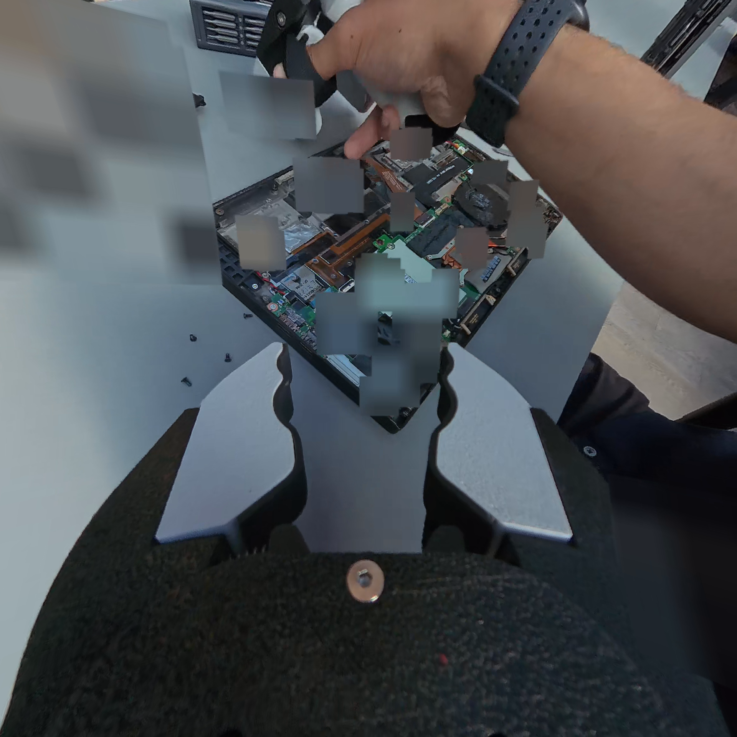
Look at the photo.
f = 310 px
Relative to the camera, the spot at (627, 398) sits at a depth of 15.1 inches.
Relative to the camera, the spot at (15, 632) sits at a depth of 5.1 inches.
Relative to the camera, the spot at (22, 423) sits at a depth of 6.2 inches.
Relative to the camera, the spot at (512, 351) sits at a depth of 10.3 inches.
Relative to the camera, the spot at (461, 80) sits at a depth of 7.6 inches.
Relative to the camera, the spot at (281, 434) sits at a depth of 3.2 inches.
